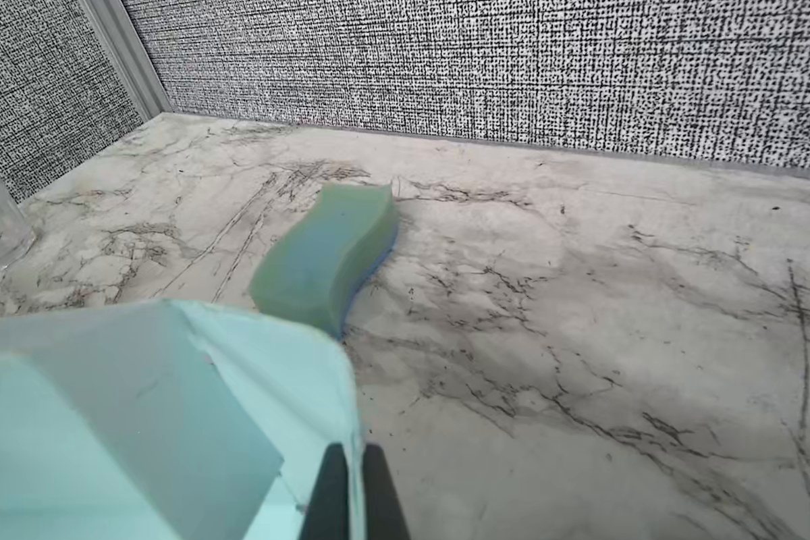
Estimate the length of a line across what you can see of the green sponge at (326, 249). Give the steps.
True size ~ 6.4 cm
Opposite edges: (290, 228), (371, 276)
Size in pixels = sqrt((371 - 290)**2 + (276 - 228)**2) = 94 px
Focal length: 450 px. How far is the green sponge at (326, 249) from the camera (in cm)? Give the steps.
Depth = focal length * true size / size in pixels = 450 * 6.4 / 94 = 30.6 cm
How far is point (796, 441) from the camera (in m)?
0.176
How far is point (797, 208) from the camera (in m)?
0.259
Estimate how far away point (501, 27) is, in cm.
37.6
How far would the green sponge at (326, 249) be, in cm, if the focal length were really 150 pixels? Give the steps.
Depth = focal length * true size / size in pixels = 150 * 6.4 / 94 = 10.2 cm
